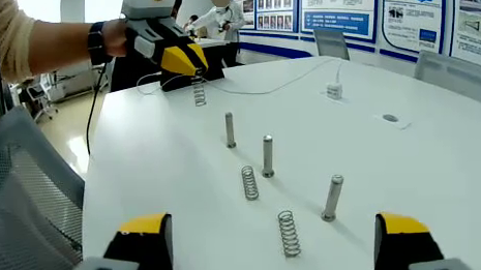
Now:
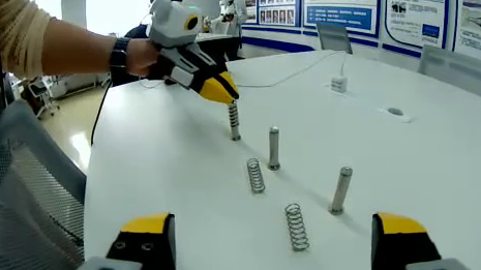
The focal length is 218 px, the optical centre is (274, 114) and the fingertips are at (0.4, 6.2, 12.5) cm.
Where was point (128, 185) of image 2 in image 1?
[126, 190]
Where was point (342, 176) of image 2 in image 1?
[334, 184]
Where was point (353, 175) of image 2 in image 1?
[344, 182]
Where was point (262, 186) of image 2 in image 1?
[256, 193]
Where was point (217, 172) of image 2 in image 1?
[212, 178]
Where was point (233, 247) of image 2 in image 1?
[227, 252]
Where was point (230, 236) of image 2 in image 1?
[224, 241]
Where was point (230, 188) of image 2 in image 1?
[224, 195]
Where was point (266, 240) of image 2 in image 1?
[259, 246]
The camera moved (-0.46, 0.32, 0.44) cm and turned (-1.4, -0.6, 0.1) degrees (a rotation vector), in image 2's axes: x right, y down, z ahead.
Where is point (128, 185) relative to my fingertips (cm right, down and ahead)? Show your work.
Match in image 1: (126, 190)
Lens distortion: too large to triangulate
Depth ~ 23.2 cm
Right of the camera ~ -19.3 cm
Down from the camera ~ 9.5 cm
Offset = (right, down, depth) - fingertips = (-19.3, 9.5, 23.2) - (0.4, 6.2, 12.5) = (-19.7, 3.3, 10.7) cm
Between the fingers? no
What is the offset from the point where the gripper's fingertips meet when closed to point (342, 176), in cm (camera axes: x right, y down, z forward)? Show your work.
Match in image 1: (334, 184)
Lens distortion: small
Corrected for the turn = (334, 184) rotated by (1.4, 0.6, -0.1) degrees = (336, 178)
Parallax in x = 336 - 342 = -6 px, too small to triangulate
Depth ~ 18.9 cm
Right of the camera ~ 6.3 cm
Down from the camera ~ 5.7 cm
Offset = (right, down, depth) - fingertips = (6.3, 5.7, 18.9) - (0.4, 6.2, 12.5) = (5.9, -0.5, 6.4) cm
Between the fingers? no
